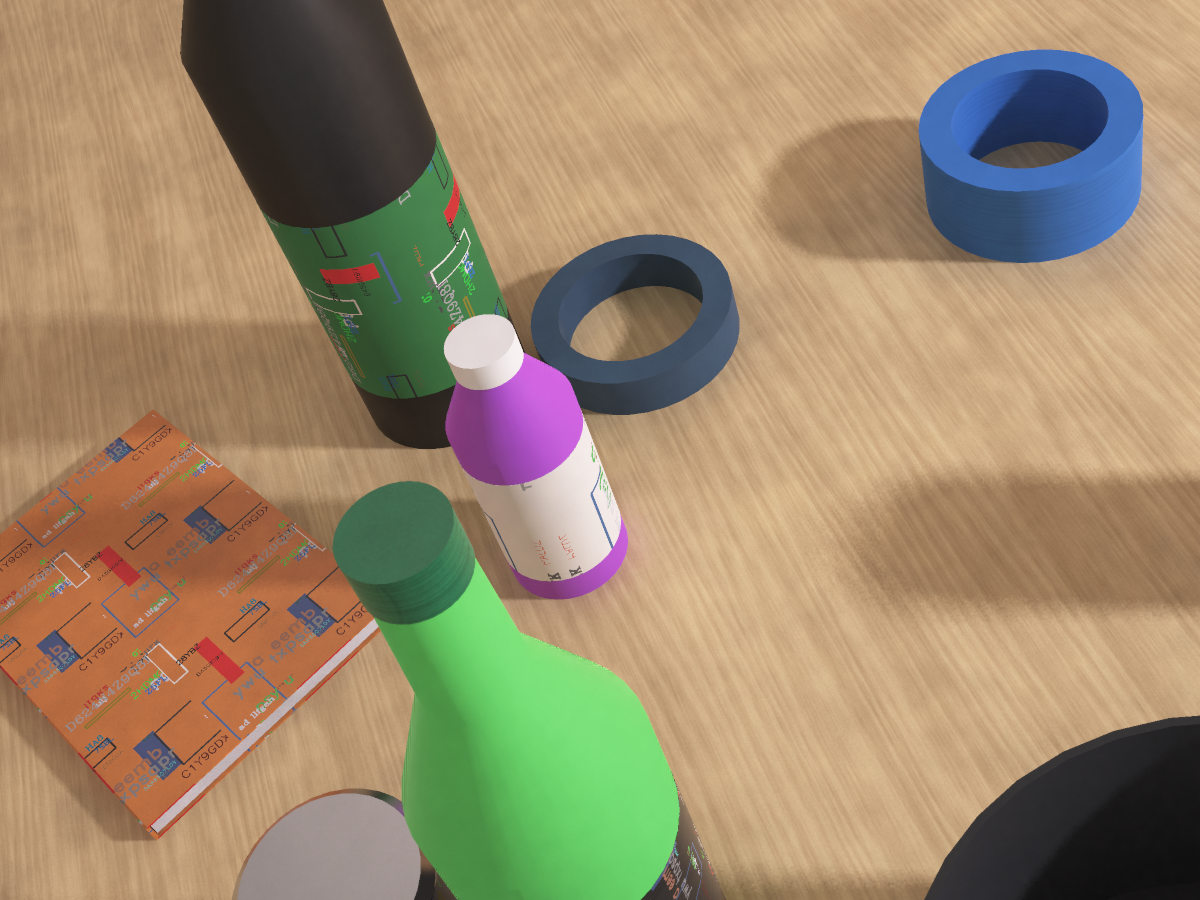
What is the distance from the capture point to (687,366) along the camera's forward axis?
30.24 inches

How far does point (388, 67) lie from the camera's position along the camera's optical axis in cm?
65.8

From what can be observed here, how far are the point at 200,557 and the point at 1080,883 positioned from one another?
0.443 m

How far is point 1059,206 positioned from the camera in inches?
29.74

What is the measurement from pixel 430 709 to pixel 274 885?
0.552 ft

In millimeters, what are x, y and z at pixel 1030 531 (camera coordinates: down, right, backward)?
(36, 188, -684)

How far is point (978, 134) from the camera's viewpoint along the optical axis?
0.829 metres

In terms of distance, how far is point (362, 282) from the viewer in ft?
2.335

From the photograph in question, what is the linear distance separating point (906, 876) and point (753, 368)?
0.279 metres

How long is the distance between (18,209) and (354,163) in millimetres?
462

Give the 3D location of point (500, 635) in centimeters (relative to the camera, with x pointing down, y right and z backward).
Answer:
(4.7, -2.5, -39.2)

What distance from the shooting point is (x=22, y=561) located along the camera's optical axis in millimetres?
805

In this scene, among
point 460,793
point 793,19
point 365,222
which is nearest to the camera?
point 460,793

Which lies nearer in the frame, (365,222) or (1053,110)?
(365,222)

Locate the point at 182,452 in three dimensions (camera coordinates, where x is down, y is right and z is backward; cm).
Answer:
(0.1, -22.1, -82.9)

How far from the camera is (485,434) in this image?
0.643 meters

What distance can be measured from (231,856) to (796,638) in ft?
0.860

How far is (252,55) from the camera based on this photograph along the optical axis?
62.4 cm

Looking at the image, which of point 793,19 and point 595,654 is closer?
point 595,654

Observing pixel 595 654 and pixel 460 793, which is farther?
pixel 595 654

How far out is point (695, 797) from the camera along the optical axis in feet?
2.102

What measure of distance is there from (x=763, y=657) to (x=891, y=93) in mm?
378

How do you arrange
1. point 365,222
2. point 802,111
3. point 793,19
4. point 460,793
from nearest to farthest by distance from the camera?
point 460,793 → point 365,222 → point 802,111 → point 793,19
